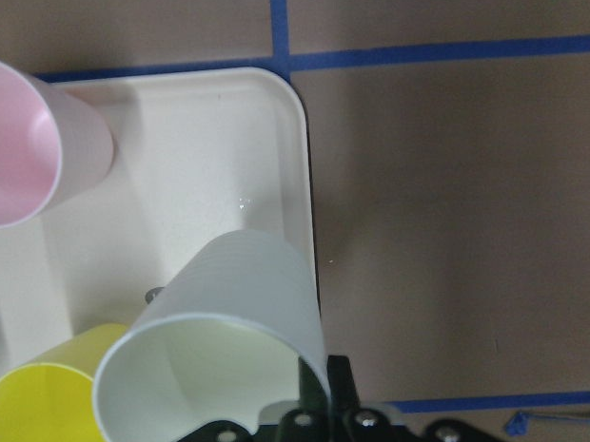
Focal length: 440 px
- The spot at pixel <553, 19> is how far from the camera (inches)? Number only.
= 11
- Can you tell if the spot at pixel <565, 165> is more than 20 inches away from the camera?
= no
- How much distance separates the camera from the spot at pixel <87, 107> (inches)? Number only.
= 10
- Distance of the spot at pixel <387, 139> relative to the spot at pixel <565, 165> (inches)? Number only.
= 5
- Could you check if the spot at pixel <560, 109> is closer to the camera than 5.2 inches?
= no
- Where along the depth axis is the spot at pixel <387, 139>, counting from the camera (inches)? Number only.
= 11
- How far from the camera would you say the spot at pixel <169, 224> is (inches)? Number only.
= 12
